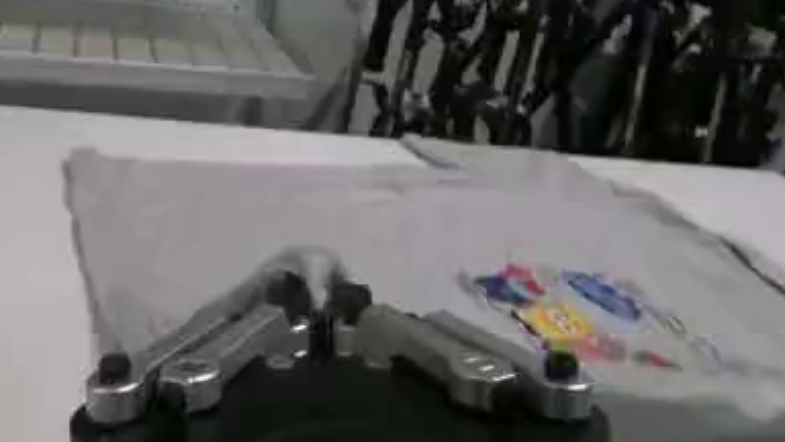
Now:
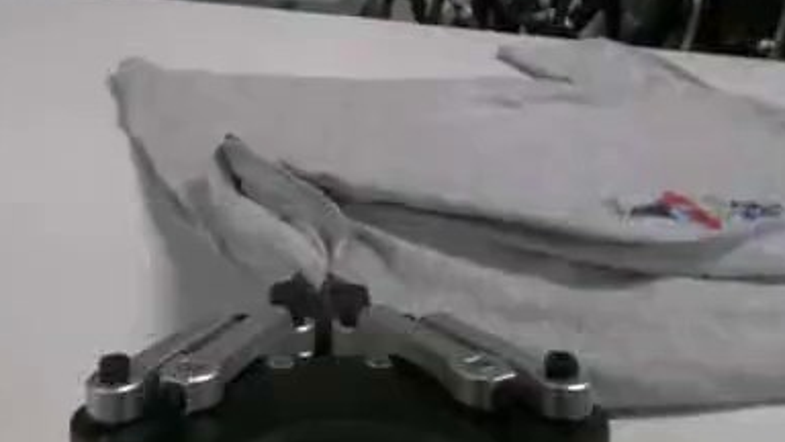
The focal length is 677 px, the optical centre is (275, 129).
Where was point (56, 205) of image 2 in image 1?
[40, 360]
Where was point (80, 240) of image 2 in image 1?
[64, 398]
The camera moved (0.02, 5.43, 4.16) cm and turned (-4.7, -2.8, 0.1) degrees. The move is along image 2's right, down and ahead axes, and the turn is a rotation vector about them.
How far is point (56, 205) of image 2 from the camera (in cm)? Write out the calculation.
In image 1: (40, 360)
Lens distortion: small
With the camera's turn undone = (40, 360) rotated by (4.7, 2.8, -0.1) degrees = (82, 297)
Disparity in y = 297 - 205 = 92 px
Pixels from centre = 297 - 129 = 168 px
Depth = (focal length · move down - pixels from centre · move ahead) / disparity = (677 · 5.43 - 168 · 4.16) / 92 = (3676.11 - 698.88) / 92 = 2977.23 / 92 = 32.4 cm
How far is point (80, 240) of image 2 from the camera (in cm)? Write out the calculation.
In image 1: (64, 398)
Lens distortion: small
With the camera's turn undone = (64, 398) rotated by (4.7, 2.8, -0.1) degrees = (106, 333)
Disparity in y = 333 - 240 = 93 px
Pixels from centre = 333 - 129 = 204 px
Depth = (focal length · move down - pixels from centre · move ahead) / disparity = (677 · 5.43 - 204 · 4.16) / 93 = (3676.11 - 848.64) / 93 = 2827.47 / 93 = 30.4 cm
